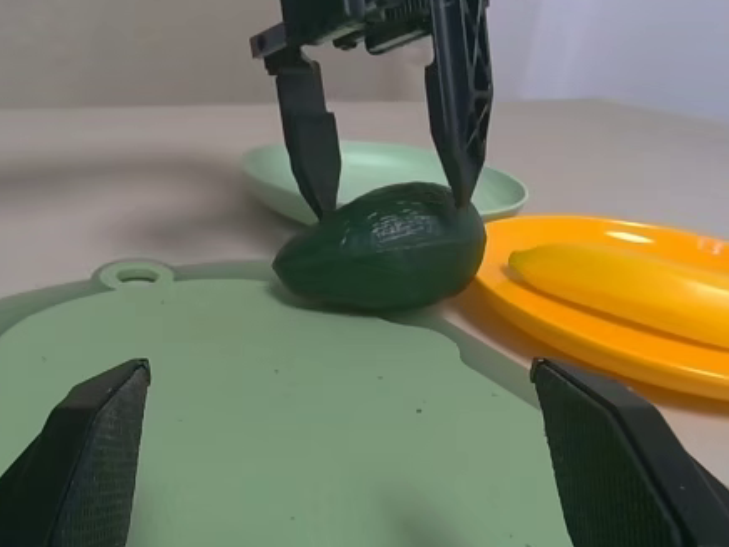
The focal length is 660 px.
Operator: Quick one: in the image, is the banana right of the avocado or left of it?
Robot: right
Operator: I'm curious, is the avocado wider than 4.4 in? Return a boolean.
Robot: false
